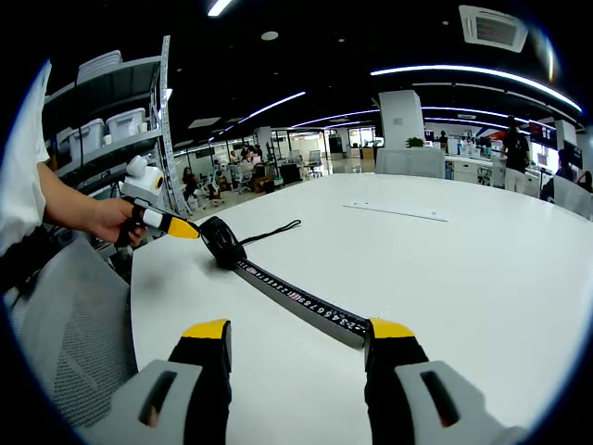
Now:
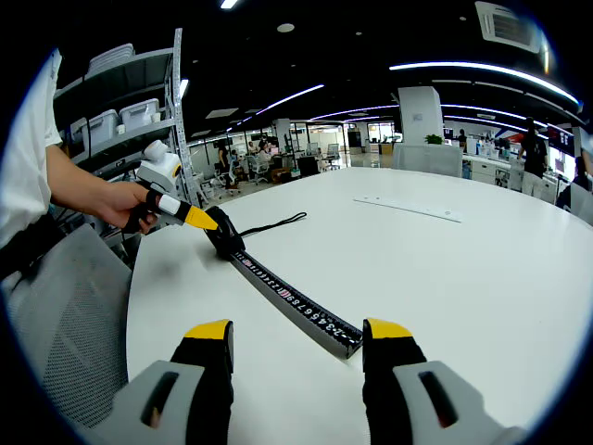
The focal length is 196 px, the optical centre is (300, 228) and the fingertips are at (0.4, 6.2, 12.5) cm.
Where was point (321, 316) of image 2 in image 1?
[334, 313]
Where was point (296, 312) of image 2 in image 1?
[308, 312]
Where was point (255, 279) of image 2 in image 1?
[262, 285]
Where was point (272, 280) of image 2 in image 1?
[280, 285]
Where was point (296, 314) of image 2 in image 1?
[309, 314]
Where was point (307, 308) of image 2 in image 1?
[319, 307]
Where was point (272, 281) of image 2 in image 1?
[281, 286]
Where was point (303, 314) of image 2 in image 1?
[316, 313]
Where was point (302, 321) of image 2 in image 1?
[315, 319]
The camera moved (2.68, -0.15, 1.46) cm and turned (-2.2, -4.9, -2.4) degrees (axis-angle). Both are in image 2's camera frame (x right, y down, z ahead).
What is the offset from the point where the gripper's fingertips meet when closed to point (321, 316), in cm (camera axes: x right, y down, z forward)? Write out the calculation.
In image 1: (334, 313)
Lens distortion: small
Corrected for the turn = (334, 313) rotated by (2.2, 4.9, 2.4) degrees = (347, 307)
Parallax in x = 347 − 321 = 26 px
Pixels from centre = 347 − 300 = 47 px
Depth = (focal length × move right − pixels from centre × move ahead) / parallax = (196 × 2.68 − 47 × 1.46) / 26 = (525.28 − 68.62) / 26 = 456.66 / 26 = 17.6 cm
Right of the camera ≈ 2.1 cm
Down from the camera ≈ 8.5 cm
From the fingertips = (right, down, depth) − fingertips = (2.1, 8.5, 17.6) − (0.4, 6.2, 12.5) = (1.7, 2.3, 5.1) cm
Would the fingertips close on that exact spot? no
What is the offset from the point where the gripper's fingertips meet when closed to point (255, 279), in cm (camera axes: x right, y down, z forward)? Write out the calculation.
In image 1: (262, 285)
Lens distortion: small
Corrected for the turn = (262, 285) rotated by (2.2, 4.9, 2.4) degrees = (277, 275)
Parallax in x = 277 − 255 = 22 px
Pixels from centre = 277 − 300 = -23 px
Depth = (focal length × move right − pixels from centre × move ahead) / parallax = (196 × 2.68 − (-23) × 1.46) / 22 = (525.28 − (-33.58)) / 22 = 558.86 / 22 = 25.4 cm
Right of the camera ≈ -6.0 cm
Down from the camera ≈ 6.9 cm
From the fingertips = (right, down, depth) − fingertips = (-6.0, 6.9, 25.4) − (0.4, 6.2, 12.5) = (-6.4, 0.7, 12.9) cm
Would the fingertips close on that exact spot? no
